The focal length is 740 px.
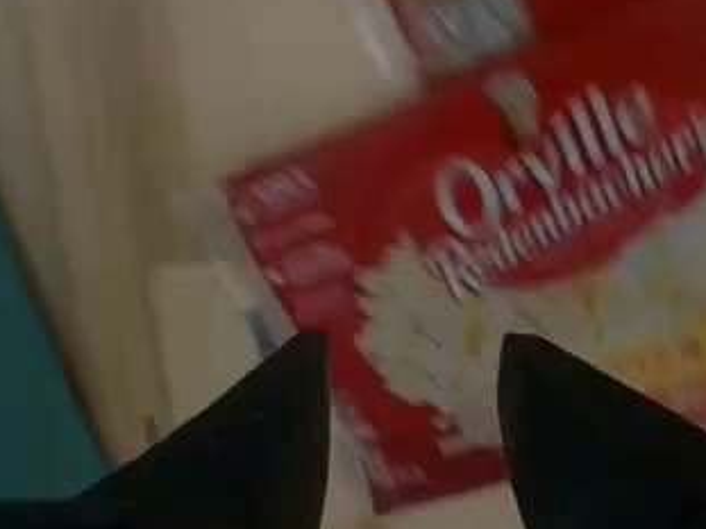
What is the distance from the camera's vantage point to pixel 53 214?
0.234 m

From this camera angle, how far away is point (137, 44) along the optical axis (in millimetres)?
210

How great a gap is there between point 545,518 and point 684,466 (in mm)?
26

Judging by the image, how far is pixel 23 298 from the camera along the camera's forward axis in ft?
0.767

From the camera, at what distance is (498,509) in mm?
219

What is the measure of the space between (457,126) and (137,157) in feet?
0.325

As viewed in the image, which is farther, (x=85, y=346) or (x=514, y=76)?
(x=85, y=346)

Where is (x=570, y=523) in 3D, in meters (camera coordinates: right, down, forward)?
(0.024, 0.028, 0.081)

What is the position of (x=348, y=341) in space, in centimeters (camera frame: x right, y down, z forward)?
(-0.1, 2.1, 20.6)

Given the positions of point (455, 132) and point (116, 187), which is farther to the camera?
point (116, 187)

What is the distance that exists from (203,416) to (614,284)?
0.134 m

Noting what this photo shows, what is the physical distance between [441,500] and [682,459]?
6.49 inches

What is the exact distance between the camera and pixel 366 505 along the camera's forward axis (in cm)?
23.1

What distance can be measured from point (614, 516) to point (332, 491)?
0.172 m

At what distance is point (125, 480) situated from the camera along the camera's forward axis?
65 mm

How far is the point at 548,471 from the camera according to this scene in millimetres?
86

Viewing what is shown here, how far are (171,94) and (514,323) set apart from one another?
116mm

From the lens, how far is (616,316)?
186mm

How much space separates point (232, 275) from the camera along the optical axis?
22.3cm

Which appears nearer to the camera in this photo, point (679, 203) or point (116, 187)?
point (679, 203)

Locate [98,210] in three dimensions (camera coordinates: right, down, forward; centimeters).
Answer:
(-7.9, -1.7, 22.9)
